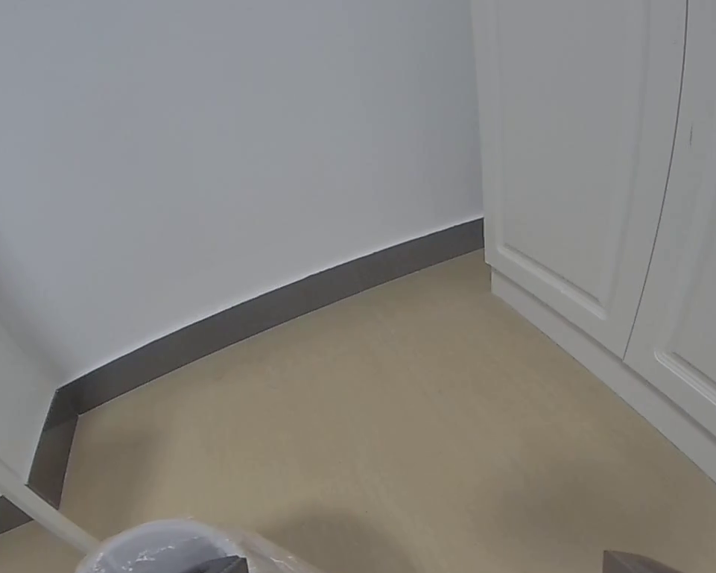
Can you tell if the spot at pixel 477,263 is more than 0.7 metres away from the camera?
Yes.
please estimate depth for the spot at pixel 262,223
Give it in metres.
0.856
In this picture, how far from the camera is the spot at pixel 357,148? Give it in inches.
33.6
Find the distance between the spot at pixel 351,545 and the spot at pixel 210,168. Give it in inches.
28.5
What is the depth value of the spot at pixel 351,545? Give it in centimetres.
45.4
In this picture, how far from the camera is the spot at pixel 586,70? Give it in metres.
0.431
